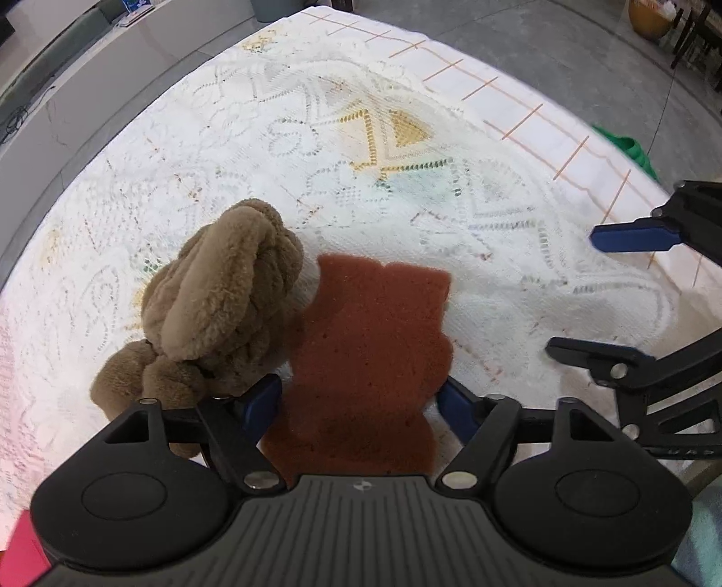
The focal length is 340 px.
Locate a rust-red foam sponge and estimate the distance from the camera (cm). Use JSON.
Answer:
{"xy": [375, 343], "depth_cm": 12.6}

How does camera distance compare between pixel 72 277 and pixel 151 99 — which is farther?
pixel 151 99

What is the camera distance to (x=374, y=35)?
0.819 ft

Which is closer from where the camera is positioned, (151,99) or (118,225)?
(118,225)

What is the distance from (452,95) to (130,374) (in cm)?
26.3

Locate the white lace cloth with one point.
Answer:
[406,190]

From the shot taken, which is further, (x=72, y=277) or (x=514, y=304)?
(x=72, y=277)

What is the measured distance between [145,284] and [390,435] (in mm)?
175

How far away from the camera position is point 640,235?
4.56 inches

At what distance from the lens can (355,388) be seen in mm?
123

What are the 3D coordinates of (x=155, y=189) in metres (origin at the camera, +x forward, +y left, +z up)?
(0.216, 0.159, 0.087)

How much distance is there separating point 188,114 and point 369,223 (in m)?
0.22

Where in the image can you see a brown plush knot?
(221, 294)

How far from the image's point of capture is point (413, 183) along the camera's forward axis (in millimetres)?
179

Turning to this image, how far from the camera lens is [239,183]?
201mm

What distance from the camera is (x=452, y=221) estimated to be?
0.17 metres

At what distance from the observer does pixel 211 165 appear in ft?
0.70

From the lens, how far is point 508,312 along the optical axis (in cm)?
14.8

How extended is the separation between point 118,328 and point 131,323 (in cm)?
1.4

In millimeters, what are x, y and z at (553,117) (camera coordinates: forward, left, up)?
(199, -147, 141)
